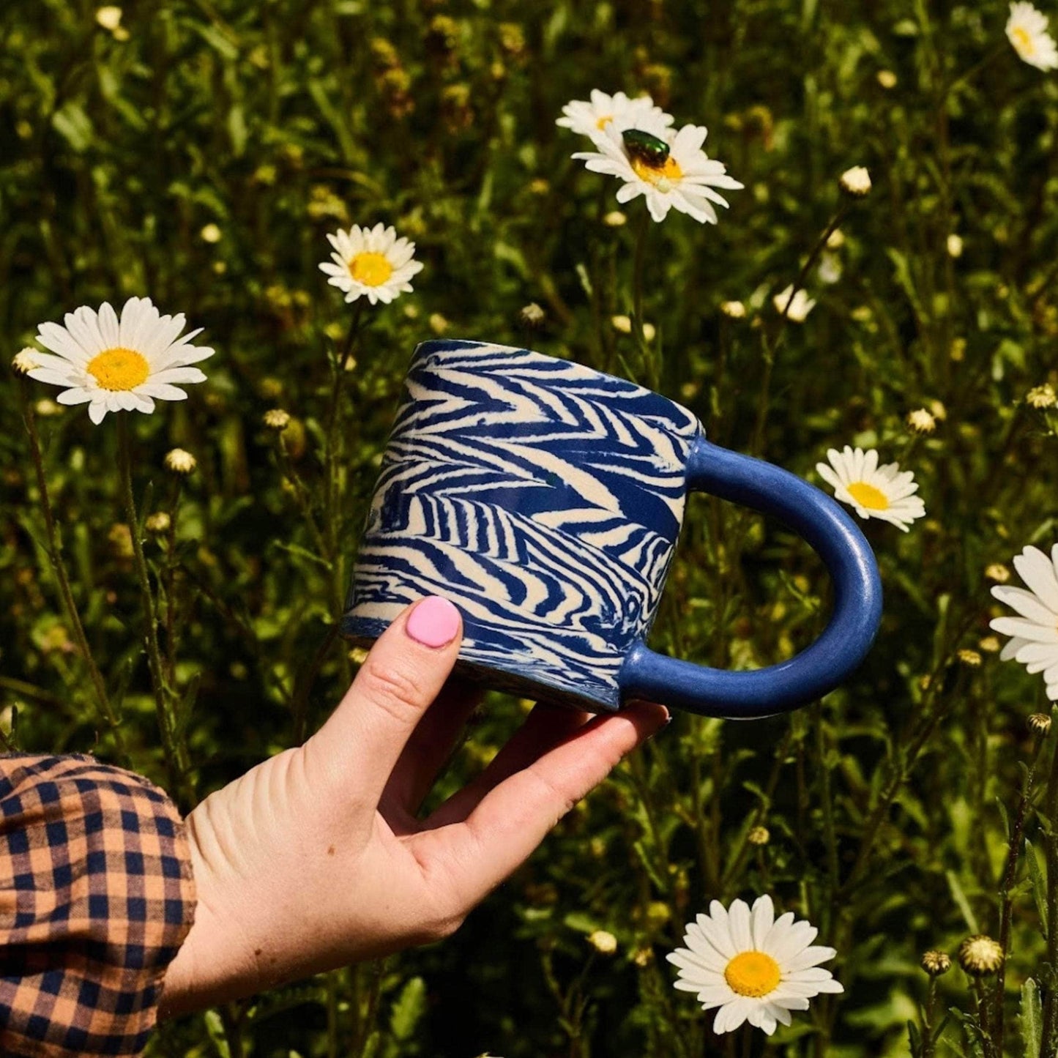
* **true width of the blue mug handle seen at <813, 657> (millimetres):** 61
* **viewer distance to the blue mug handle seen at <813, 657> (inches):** 21.9
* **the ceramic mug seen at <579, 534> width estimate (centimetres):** 8.3
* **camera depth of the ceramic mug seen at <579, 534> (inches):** 21.7
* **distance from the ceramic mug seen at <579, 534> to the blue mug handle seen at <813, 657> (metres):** 0.067
